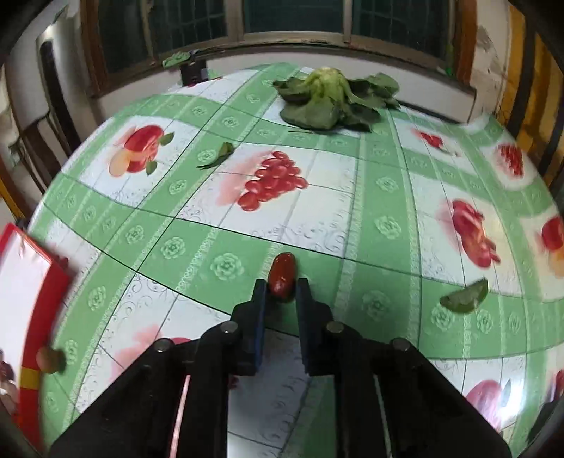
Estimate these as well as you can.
Prompt: Please report the distance between the lens and pixel (272, 313). (Unit: mm) Format: JSON
Response: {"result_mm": 120}

Prompt: need distance pixel (435, 334) to pixel (178, 364)
(Unit: mm) Format: JSON
Response: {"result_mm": 145}

Prompt: What depth would a depth sensor at the camera report for pixel (435, 334), in mm? Format: JSON
Response: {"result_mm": 102}

Prompt: What's the z-distance of pixel (397, 229) from the camera, in mm? Format: JSON
Response: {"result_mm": 156}

